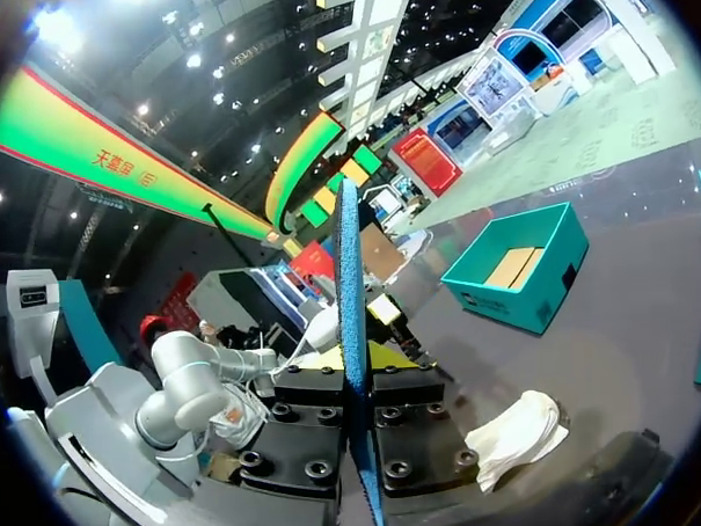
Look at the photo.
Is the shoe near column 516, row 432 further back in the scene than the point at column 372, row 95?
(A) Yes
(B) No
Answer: B
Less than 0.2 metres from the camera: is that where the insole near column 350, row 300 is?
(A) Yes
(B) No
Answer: A
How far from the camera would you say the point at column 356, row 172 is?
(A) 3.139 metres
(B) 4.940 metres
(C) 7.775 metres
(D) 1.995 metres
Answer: C
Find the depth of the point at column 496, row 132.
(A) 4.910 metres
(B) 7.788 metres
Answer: A
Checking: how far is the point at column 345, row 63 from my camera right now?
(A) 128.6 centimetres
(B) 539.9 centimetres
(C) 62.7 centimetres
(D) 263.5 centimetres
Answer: B
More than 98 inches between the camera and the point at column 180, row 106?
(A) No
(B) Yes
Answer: B
